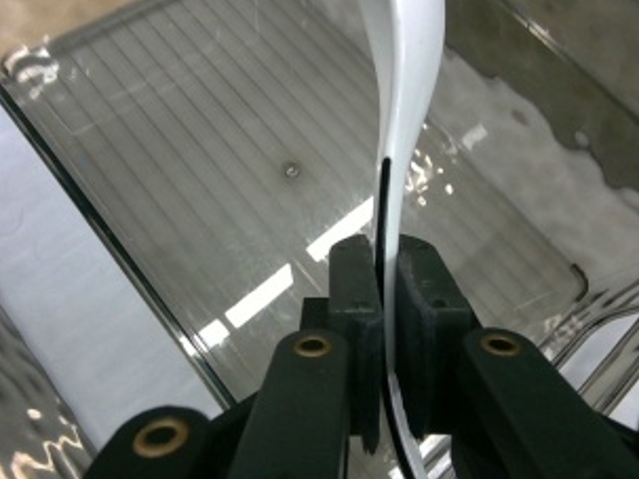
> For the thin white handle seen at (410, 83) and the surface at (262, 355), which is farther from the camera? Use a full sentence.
Of the thin white handle seen at (410, 83) and the surface at (262, 355), the more remote from the camera is the surface at (262, 355).
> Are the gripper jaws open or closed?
The jaws are closed around a slim object.
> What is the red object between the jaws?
The object between the jaws is white, not red, and it is long and slender.
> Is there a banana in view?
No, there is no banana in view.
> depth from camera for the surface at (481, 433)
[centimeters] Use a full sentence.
Looking through the camera, the surface at (481, 433) is about 6.5 cm away.
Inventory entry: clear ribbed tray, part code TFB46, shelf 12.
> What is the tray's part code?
The tray's part code is TFB46.
